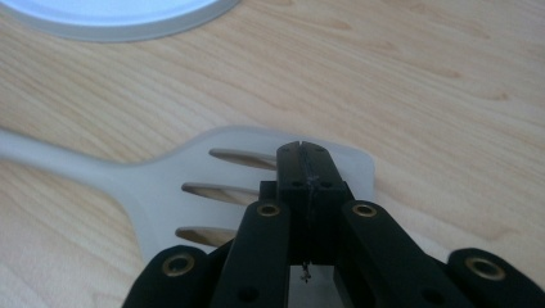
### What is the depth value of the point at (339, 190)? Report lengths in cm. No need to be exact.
It's roughly 8 cm from the lens.

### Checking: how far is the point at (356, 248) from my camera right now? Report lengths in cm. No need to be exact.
It's roughly 6 cm from the lens.

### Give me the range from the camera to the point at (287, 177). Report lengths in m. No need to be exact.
Roughly 0.09 m.

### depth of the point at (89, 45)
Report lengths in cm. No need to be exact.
It's about 18 cm away.

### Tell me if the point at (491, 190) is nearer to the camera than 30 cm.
Yes.

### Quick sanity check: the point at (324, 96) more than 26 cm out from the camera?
No.

